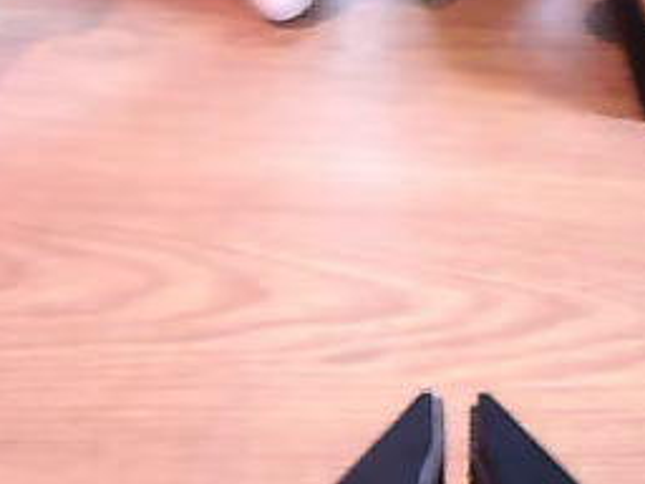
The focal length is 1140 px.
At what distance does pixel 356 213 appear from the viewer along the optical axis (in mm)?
344

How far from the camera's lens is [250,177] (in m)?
0.358

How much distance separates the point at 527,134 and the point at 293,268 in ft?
0.340

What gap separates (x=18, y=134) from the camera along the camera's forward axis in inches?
14.83

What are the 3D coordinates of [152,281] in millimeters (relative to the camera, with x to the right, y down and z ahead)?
(-46, 10, 320)

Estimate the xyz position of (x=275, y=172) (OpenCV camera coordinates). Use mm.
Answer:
(-14, -22, 361)

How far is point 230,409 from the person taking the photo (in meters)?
0.283

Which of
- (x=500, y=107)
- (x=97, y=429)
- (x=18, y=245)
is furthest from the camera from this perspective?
(x=500, y=107)

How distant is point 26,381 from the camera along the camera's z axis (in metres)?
0.291

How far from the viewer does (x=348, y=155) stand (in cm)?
36.9

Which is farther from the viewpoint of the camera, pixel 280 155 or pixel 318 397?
pixel 280 155

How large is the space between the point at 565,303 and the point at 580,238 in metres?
0.031

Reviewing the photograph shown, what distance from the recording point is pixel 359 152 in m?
0.369

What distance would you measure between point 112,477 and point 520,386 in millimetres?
100

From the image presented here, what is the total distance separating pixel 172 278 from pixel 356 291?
0.050 metres

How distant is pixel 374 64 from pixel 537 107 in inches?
2.50

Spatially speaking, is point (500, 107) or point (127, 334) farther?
point (500, 107)

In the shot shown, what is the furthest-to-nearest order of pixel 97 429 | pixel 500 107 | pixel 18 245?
1. pixel 500 107
2. pixel 18 245
3. pixel 97 429

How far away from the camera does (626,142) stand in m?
0.375

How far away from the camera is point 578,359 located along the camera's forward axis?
0.294 m

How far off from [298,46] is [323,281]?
13.6 cm

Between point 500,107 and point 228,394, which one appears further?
point 500,107

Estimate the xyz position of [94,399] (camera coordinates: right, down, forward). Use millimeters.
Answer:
(-54, 38, 286)
